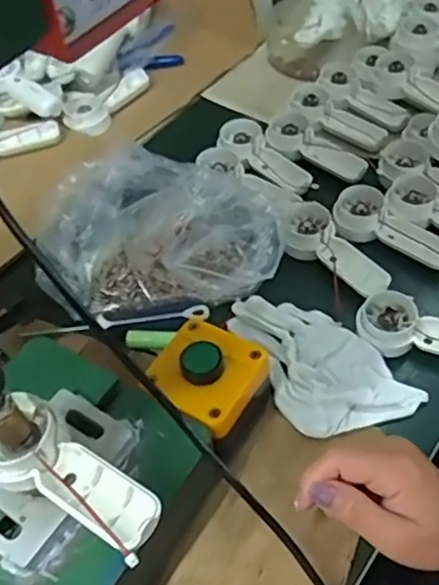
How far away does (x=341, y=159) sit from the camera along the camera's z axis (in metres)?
0.615

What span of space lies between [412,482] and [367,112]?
42.6 centimetres

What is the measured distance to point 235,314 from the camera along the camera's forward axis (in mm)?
517

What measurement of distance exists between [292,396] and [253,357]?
0.173 ft

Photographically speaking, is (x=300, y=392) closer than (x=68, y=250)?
Yes

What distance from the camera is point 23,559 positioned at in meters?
0.350

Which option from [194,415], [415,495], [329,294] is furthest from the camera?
[329,294]

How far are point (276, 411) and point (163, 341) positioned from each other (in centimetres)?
10.8

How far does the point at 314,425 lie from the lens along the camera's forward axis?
1.461 ft

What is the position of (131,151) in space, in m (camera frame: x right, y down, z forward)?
(-0.081, -0.131, 0.588)

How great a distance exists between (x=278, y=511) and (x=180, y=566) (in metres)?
0.073

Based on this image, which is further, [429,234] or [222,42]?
[222,42]

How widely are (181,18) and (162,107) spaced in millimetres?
131

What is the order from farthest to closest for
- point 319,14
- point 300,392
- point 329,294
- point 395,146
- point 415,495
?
point 319,14 > point 395,146 > point 329,294 > point 300,392 > point 415,495

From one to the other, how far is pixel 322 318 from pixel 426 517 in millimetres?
183

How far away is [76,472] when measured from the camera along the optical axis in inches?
13.44

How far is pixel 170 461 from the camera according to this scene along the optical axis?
391 mm

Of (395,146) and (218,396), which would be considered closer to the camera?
(218,396)

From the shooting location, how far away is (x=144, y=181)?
58.9cm

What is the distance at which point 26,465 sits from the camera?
0.331 meters

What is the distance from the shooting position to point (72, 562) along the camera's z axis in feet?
1.168

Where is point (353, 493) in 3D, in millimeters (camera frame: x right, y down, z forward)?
(78, 117, 362)

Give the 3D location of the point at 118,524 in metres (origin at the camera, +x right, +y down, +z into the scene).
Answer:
(-0.051, 0.118, 0.323)
